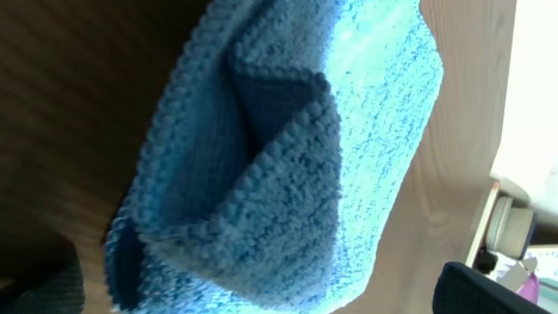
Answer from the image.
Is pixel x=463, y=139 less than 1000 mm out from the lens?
Yep
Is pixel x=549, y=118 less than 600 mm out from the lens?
Nope
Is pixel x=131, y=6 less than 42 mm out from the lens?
Nope
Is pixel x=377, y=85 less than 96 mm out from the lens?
Nope
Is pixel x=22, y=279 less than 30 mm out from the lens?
Nope
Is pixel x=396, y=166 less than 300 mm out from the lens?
Yep
